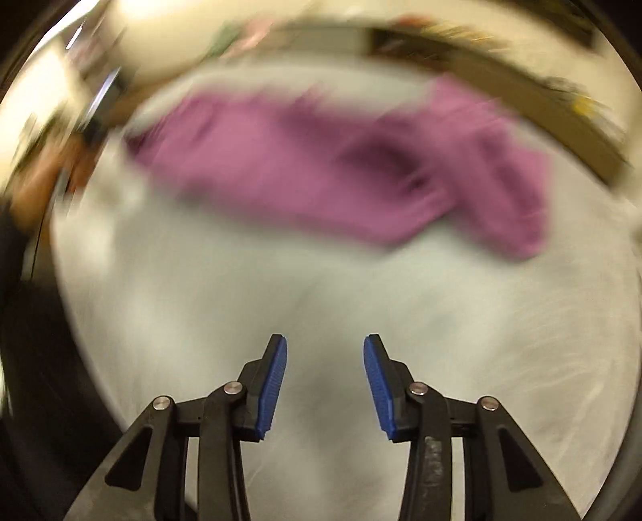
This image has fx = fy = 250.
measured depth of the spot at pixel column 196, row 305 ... 0.162 metres
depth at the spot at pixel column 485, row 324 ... 0.136 metres
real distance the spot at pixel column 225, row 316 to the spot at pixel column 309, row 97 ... 0.282 metres
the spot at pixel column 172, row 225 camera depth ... 0.195 metres
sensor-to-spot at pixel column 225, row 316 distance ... 0.156 metres
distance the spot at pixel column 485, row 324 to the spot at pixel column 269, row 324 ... 0.143 metres
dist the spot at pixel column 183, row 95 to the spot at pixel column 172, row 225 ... 0.389 metres
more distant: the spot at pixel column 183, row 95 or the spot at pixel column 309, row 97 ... the spot at pixel column 183, row 95
